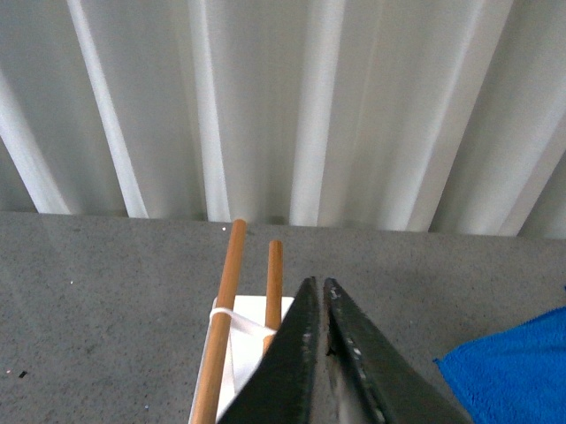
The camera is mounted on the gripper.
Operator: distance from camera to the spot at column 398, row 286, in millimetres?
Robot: 500 millimetres
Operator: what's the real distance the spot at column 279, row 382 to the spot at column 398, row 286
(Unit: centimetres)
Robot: 47.4 centimetres
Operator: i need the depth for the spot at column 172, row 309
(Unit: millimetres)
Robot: 447 millimetres
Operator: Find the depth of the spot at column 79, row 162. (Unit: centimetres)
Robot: 57.6 centimetres
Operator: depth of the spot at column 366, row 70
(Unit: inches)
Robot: 18.2 inches
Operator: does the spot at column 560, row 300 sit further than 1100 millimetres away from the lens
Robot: nope
